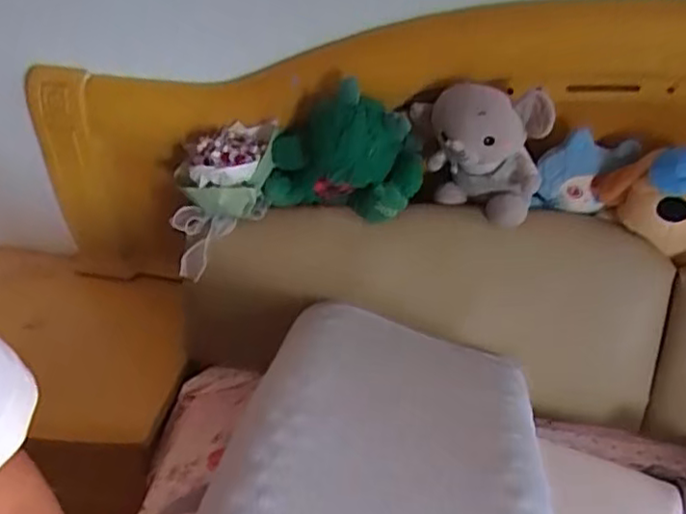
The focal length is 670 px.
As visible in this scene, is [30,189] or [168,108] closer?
[168,108]

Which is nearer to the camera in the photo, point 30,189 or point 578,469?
point 578,469

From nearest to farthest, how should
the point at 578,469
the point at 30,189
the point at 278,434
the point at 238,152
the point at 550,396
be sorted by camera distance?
the point at 278,434 → the point at 578,469 → the point at 238,152 → the point at 550,396 → the point at 30,189

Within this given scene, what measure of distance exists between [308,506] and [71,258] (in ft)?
2.818

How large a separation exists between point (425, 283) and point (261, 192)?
298mm

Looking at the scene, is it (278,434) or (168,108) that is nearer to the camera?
(278,434)

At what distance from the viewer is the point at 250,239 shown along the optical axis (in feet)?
3.736

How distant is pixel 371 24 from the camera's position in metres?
1.059

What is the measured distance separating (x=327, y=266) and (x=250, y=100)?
0.947ft

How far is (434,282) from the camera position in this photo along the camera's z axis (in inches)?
41.55

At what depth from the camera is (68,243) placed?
4.235 ft

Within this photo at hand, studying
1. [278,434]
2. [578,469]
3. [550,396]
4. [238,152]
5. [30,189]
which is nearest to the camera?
[278,434]

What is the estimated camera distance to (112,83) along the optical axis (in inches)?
41.50

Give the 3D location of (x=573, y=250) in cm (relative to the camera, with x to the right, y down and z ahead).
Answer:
(34.0, -0.9, 98.1)

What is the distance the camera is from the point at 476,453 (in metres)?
0.745

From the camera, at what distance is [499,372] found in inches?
37.46

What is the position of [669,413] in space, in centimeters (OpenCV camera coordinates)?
(53.1, 25.5, 108.5)

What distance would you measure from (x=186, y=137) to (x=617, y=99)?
654mm

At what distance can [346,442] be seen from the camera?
708 millimetres

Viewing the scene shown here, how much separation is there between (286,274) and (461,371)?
0.343 m

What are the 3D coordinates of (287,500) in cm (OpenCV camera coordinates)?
(-5.4, 23.8, 65.2)

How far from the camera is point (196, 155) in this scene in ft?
3.439

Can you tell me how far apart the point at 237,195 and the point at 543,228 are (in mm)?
464
